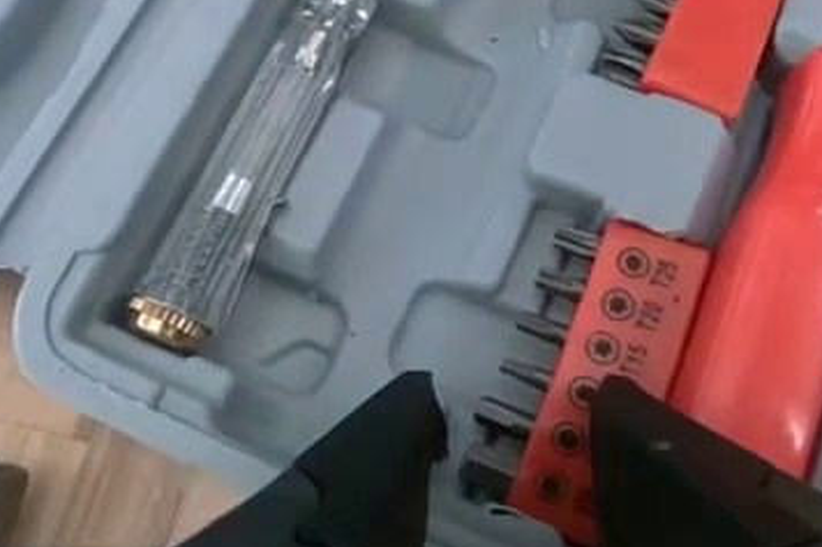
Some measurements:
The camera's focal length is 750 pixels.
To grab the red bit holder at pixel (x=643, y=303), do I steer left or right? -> Right.
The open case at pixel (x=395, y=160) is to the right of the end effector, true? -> No.
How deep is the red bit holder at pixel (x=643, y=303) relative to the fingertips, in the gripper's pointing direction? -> About 0.7 centimetres.
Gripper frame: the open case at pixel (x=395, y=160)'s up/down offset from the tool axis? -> Up by 3.1 centimetres.
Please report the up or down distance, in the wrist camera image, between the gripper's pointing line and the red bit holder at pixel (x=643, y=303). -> Up by 1.4 centimetres.
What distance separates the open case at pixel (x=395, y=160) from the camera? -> About 12.9 centimetres.
